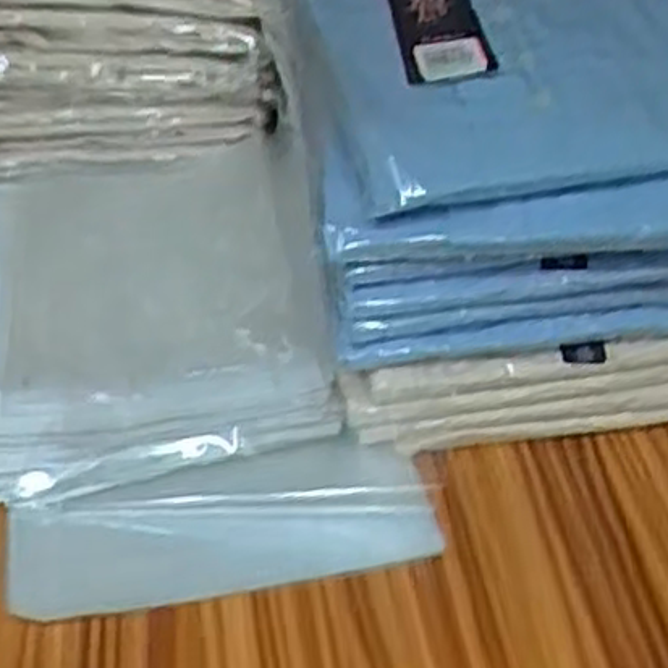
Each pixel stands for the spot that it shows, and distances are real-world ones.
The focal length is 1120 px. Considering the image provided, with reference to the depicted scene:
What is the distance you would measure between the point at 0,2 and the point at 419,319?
37.0 centimetres

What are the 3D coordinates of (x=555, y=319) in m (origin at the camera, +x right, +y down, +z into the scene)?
(0.123, -0.008, 0.624)

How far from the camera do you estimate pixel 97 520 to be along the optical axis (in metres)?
0.622

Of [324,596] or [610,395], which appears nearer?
[324,596]

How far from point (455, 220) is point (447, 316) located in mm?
62

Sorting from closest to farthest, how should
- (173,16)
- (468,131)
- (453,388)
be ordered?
(468,131) < (453,388) < (173,16)

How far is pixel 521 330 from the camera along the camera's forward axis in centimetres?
62.7

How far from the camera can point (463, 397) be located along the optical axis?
2.102 feet

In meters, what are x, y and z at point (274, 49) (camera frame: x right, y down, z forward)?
(-0.042, -0.197, 0.792)

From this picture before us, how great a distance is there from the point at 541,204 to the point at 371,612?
0.746 feet

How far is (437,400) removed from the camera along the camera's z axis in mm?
637

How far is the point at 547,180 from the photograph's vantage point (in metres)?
0.566

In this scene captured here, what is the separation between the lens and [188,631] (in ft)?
1.872

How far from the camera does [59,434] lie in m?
0.632

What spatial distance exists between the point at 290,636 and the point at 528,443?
0.190 metres

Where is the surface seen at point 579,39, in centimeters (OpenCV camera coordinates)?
(13.3, -15.9, 62.0)

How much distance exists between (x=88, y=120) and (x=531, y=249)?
0.375 metres

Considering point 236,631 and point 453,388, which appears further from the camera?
point 453,388

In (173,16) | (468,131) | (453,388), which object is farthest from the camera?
(173,16)

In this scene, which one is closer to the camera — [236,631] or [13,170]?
[236,631]

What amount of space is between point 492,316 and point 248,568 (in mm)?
195

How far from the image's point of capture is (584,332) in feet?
2.074

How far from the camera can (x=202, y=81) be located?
2.650 feet
